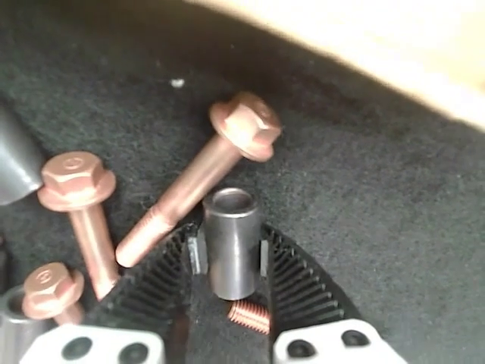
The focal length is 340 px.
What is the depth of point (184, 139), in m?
0.119
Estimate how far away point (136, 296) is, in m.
0.091
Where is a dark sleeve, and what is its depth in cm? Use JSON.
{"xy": [231, 244], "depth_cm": 11.4}
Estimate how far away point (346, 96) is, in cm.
11.0
